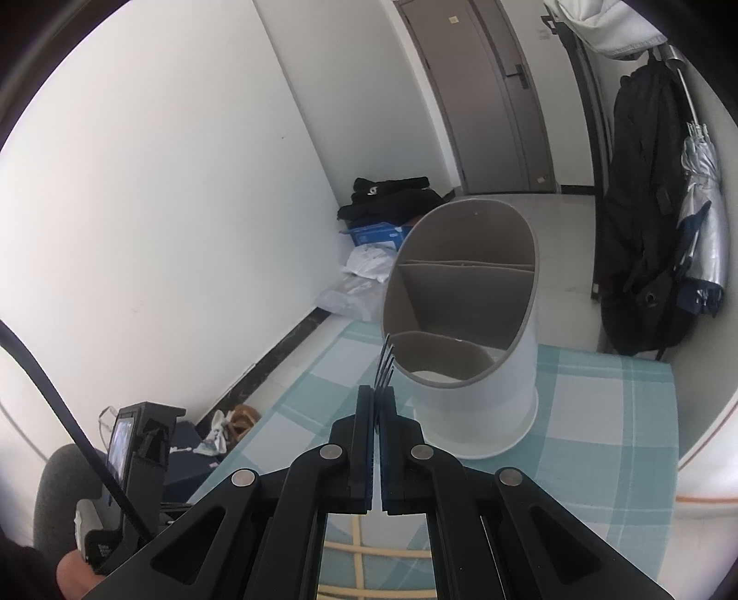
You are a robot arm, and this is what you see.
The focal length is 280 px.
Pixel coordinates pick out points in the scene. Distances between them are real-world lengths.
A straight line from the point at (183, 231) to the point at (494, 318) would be 100.4 cm long.
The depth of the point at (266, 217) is 102.6 cm.
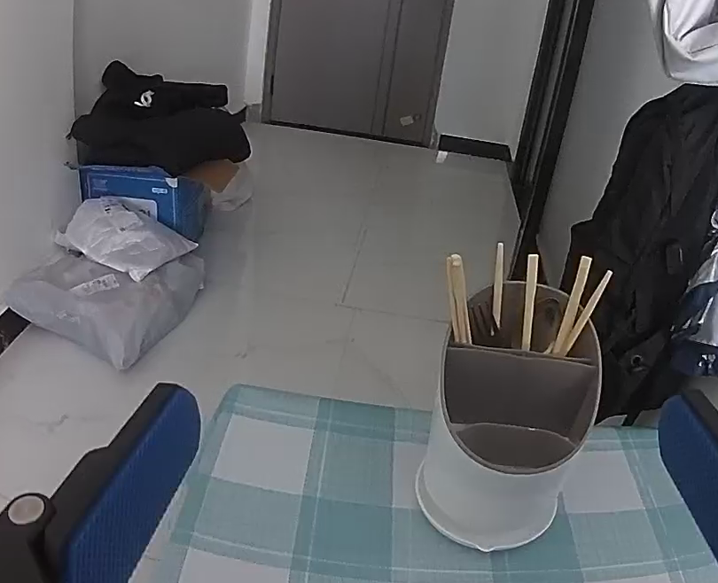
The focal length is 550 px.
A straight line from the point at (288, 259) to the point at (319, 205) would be 38.0 cm long.
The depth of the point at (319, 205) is 185.2 cm.
